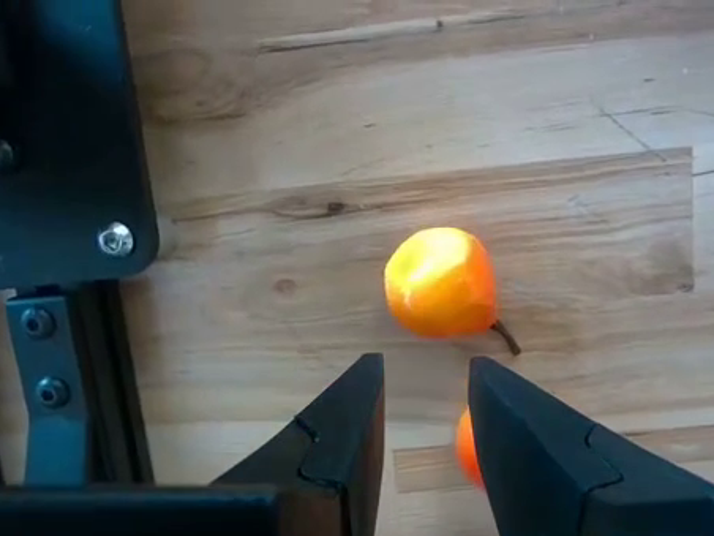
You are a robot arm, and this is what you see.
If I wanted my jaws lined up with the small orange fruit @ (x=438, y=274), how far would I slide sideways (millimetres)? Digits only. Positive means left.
-6
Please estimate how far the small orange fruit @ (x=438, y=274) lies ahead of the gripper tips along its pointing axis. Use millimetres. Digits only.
30
